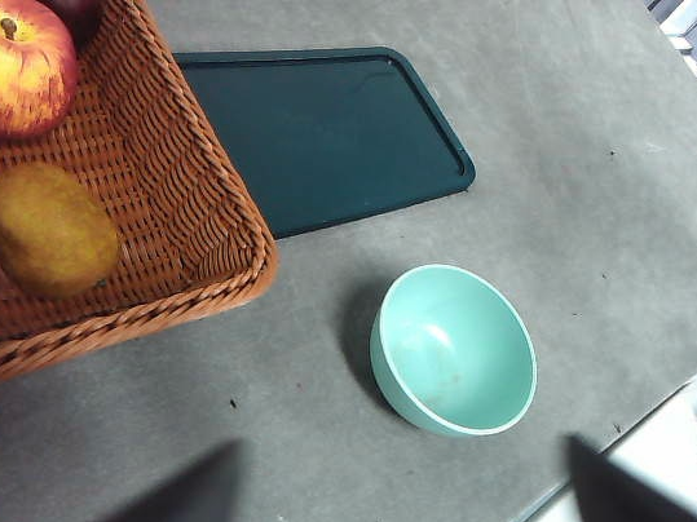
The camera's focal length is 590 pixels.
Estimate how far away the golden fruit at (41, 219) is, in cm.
28.1
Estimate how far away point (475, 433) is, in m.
0.357
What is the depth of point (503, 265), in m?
0.521
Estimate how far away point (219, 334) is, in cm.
36.2
